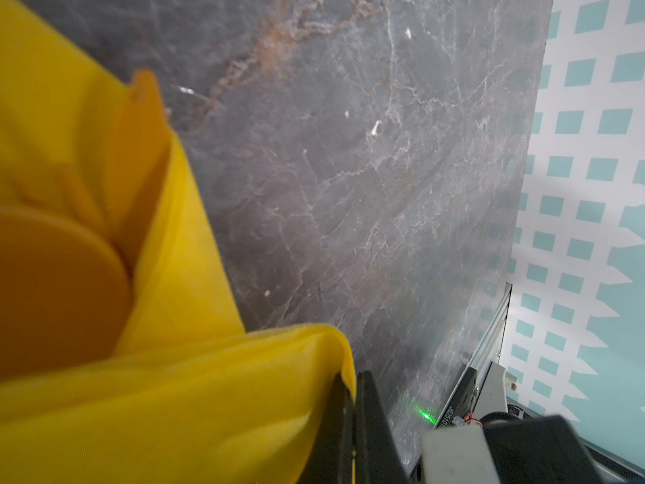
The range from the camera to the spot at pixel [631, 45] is 28.8 cm.
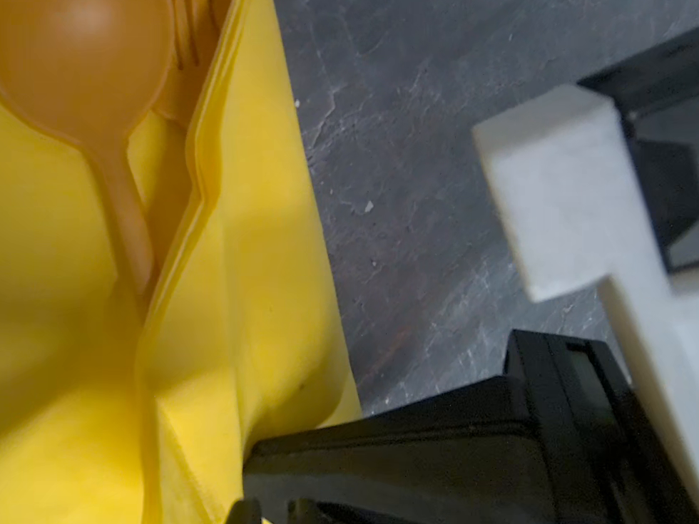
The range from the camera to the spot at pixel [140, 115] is 10.4 cm.
